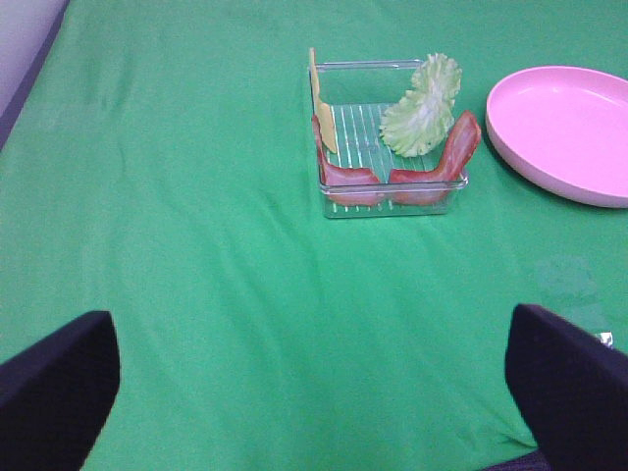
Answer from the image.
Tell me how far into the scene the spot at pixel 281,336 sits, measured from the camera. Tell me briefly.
That's 38.4 cm.
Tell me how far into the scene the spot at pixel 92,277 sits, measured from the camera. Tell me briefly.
That's 41.6 cm.
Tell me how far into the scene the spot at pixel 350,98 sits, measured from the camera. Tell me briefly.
That's 57.5 cm.
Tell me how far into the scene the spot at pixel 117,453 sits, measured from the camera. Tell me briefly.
That's 32.8 cm.
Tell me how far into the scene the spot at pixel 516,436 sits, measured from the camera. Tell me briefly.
That's 34.0 cm.
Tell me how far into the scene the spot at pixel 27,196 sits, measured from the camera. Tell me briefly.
That's 47.3 cm.
